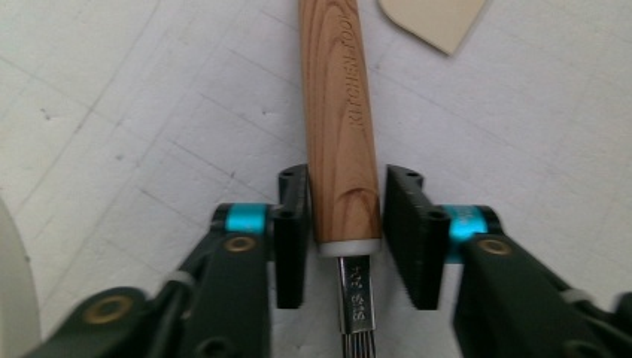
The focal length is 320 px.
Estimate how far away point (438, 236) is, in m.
0.07
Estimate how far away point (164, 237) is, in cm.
10.8
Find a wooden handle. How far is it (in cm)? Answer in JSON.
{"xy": [340, 146], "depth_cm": 9.2}
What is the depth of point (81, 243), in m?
0.11
